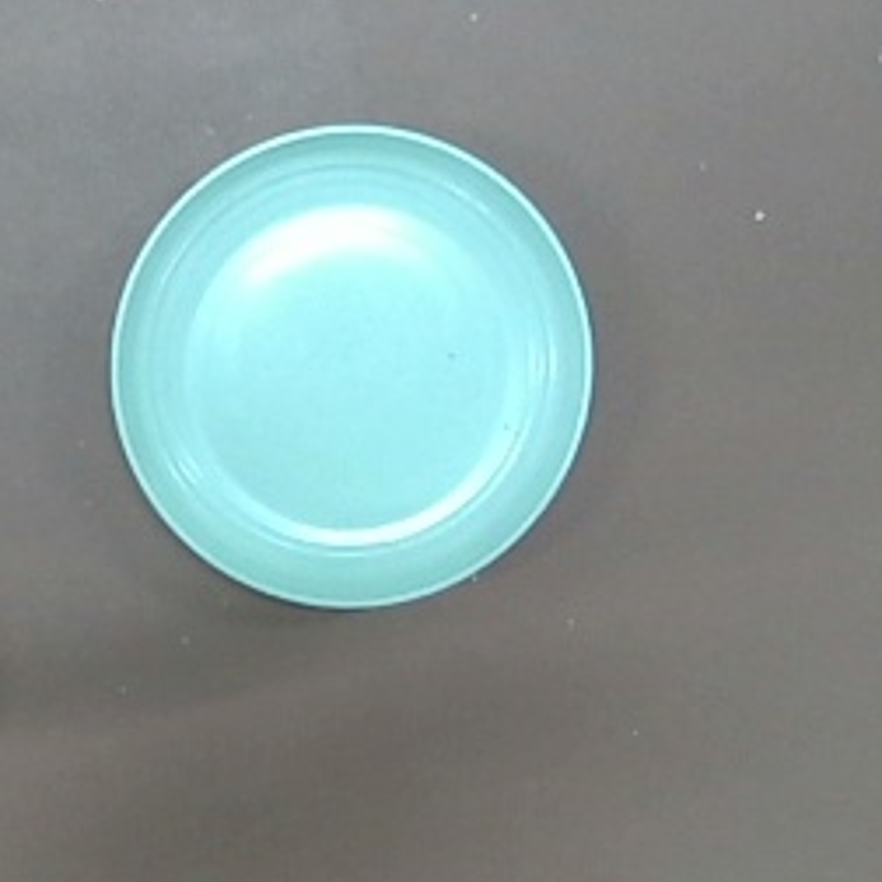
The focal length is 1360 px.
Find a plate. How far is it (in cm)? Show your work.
Pixel: (348, 341)
Edge pixels: (351, 127), (351, 607)
Size in pixels = 607 - 127 = 480 px
Physical size ~ 19.9 cm
Depth = focal length * physical size / size in pixels = 1360 * 19.9 / 480 = 56.4 cm
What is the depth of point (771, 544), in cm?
59.9
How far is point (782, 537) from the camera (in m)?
0.598
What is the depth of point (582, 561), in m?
0.598
